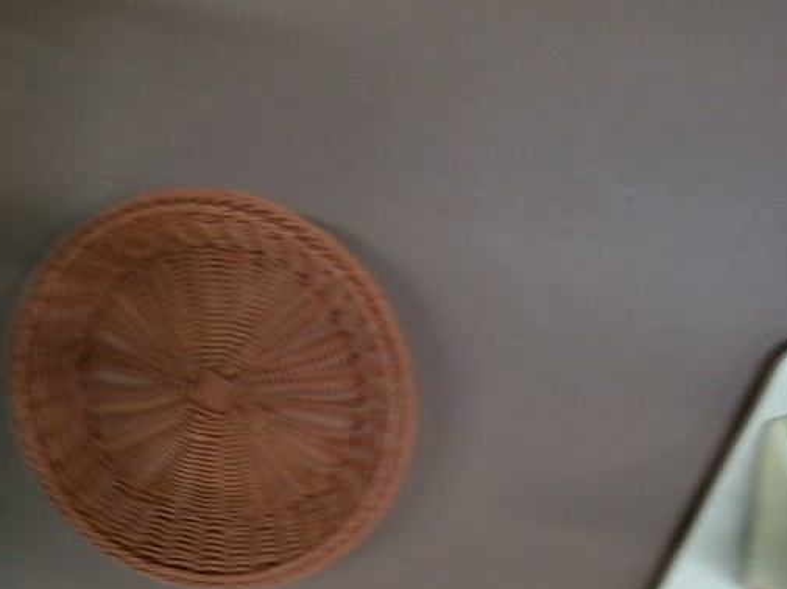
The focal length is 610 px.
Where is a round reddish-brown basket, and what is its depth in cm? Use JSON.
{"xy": [211, 379], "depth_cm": 45.9}
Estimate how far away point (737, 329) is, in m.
0.427
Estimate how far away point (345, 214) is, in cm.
43.5
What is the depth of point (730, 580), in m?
0.468
